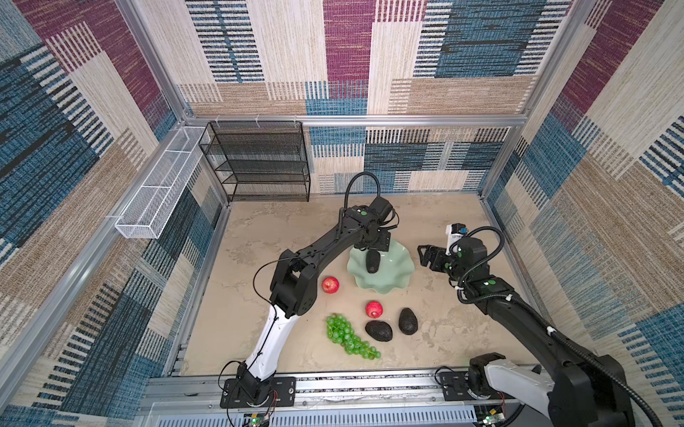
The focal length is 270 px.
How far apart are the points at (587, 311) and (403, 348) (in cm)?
52.0
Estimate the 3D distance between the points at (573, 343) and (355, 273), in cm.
61.3
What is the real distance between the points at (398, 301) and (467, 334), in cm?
23.1
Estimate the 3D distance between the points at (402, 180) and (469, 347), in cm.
70.9
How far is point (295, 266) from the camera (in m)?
0.611
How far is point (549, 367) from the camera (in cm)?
45.9
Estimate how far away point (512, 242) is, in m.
1.087
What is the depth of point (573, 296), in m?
0.797
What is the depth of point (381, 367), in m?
0.791
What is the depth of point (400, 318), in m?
0.848
